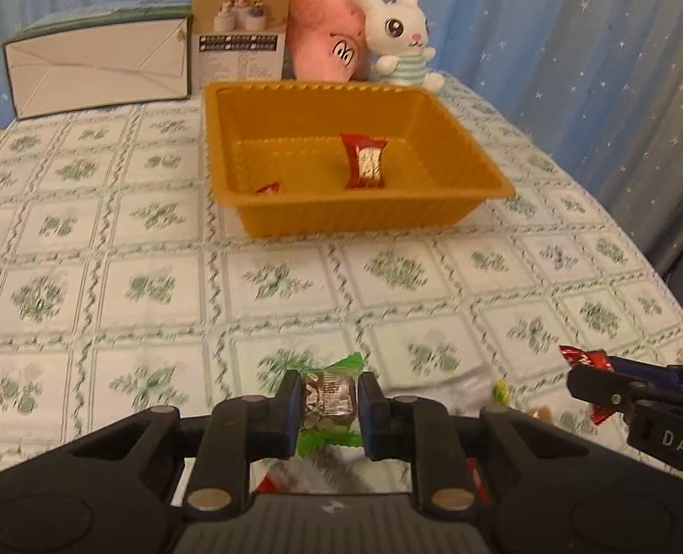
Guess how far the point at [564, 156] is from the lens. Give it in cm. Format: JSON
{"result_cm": 98.5}

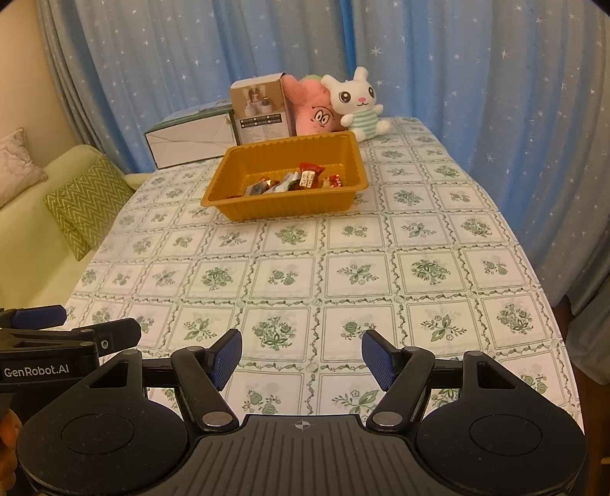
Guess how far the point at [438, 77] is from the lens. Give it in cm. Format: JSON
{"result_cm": 73.3}

